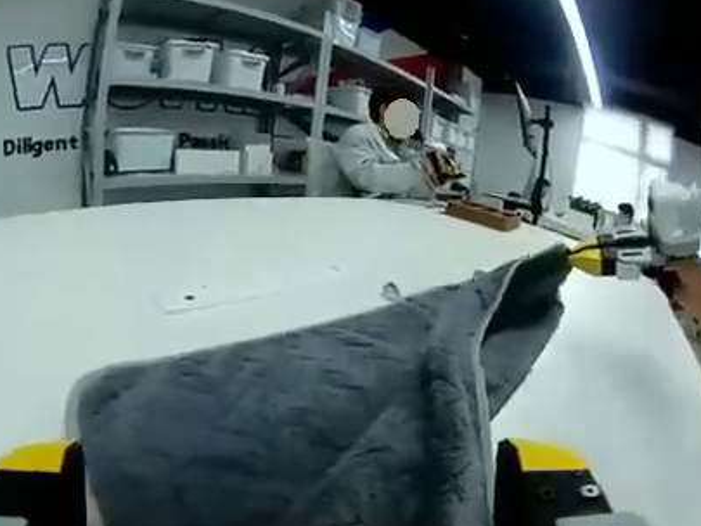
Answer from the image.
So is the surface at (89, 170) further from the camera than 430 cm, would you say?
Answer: No
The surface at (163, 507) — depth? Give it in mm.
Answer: Approximately 120 mm
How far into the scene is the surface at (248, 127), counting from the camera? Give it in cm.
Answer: Approximately 280.0 cm
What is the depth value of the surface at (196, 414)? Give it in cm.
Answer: Approximately 18.7 cm
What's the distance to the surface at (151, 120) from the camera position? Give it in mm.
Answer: Approximately 2158 mm
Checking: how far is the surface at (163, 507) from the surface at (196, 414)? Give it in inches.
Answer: Approximately 2.8 in
